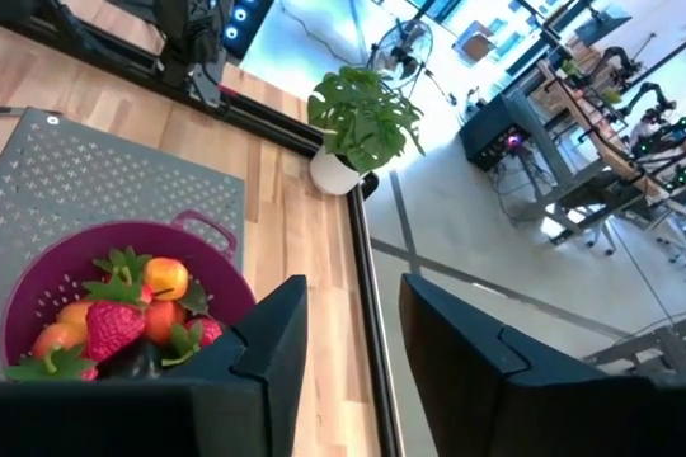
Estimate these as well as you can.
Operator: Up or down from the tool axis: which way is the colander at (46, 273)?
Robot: It's down.
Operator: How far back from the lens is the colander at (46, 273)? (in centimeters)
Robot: Depth: 24.8 cm.
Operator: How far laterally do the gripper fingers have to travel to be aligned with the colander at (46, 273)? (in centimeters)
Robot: About 17.8 cm left, I think.
